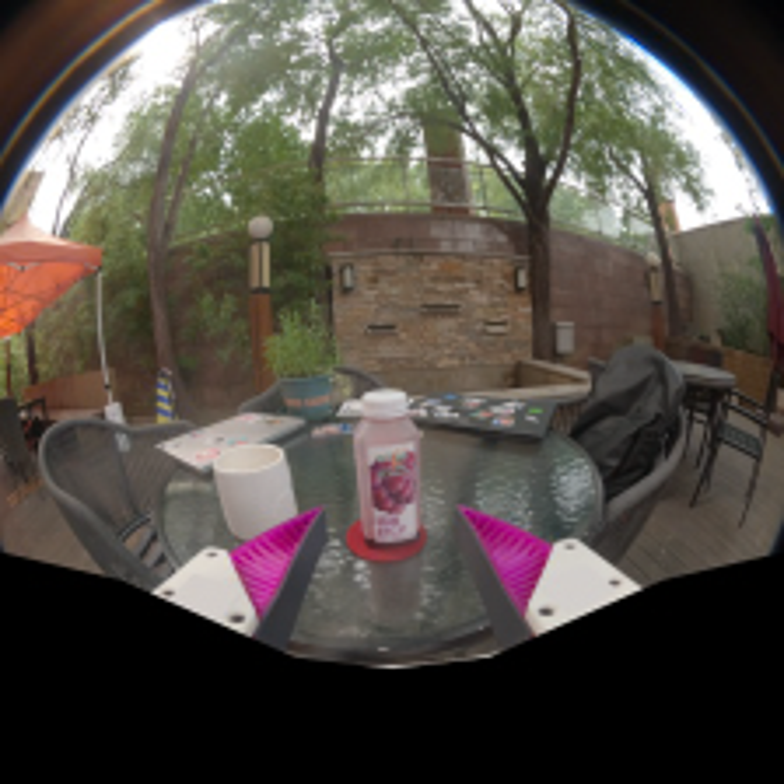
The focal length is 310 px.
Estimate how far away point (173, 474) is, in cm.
43.3
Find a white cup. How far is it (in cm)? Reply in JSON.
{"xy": [253, 481], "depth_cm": 27.9}
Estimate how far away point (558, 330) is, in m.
3.598
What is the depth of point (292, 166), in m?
2.481
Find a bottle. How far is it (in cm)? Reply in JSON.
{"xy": [386, 435], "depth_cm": 27.4}
